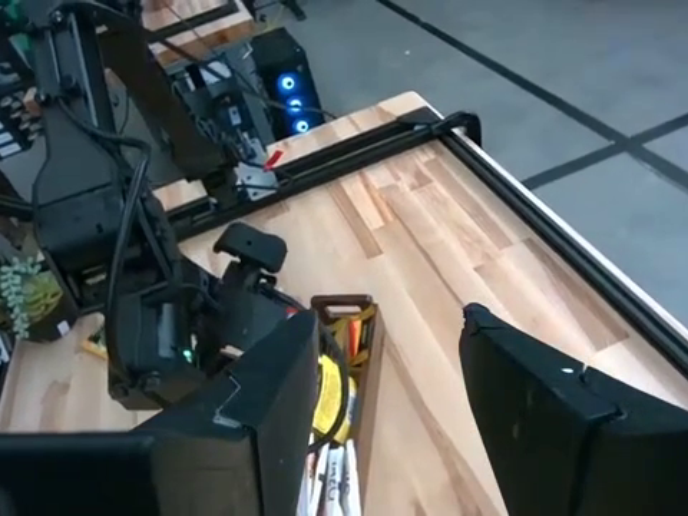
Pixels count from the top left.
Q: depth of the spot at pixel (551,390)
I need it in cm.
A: 6.9
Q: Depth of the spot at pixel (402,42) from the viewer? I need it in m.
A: 3.324
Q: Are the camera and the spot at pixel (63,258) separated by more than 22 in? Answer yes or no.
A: no
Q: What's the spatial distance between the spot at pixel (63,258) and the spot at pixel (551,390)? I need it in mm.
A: 335
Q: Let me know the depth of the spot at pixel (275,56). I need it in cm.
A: 218.2
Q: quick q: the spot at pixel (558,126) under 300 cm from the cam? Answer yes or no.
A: yes
